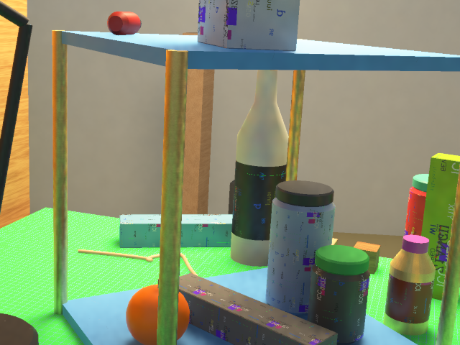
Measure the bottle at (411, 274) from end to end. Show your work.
True size ≈ 11.8 cm
Edge pixels: (405, 334), (416, 235)
Apparent size = √((416 − 405)² + (334 − 235)²) = 100 px
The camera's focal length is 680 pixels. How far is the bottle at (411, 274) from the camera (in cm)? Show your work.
Depth = focal length × true size ÷ apparent size = 680 × 11.8 ÷ 100 = 80.2 cm
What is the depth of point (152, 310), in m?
0.681
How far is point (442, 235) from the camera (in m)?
0.886
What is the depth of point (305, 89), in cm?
404.9
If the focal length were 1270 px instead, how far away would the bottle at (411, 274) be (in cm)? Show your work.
Depth = focal length × true size ÷ apparent size = 1270 × 11.8 ÷ 100 = 149.9 cm
